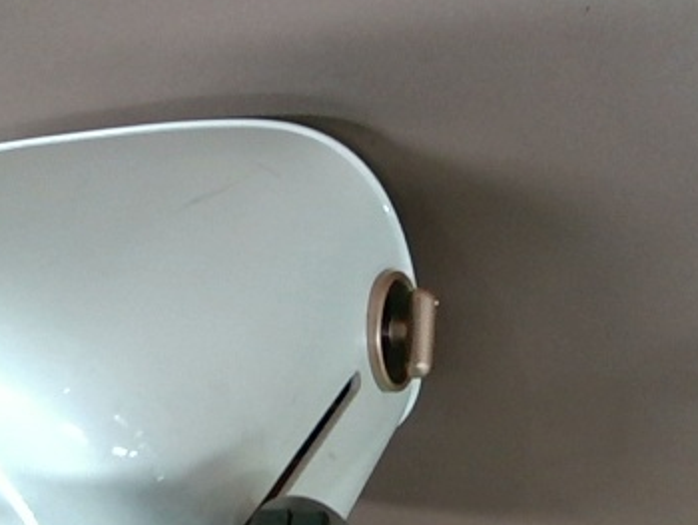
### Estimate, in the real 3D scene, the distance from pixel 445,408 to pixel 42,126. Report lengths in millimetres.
Approx. 203 mm

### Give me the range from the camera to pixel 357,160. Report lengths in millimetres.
Approx. 258 mm

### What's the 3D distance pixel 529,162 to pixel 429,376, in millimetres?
Approx. 96 mm

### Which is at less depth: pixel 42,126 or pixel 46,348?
Pixel 46,348

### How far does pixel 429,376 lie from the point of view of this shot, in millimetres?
Approx. 303 mm

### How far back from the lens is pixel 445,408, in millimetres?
Approx. 306 mm

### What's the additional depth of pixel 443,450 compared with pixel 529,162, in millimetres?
Approx. 61 mm

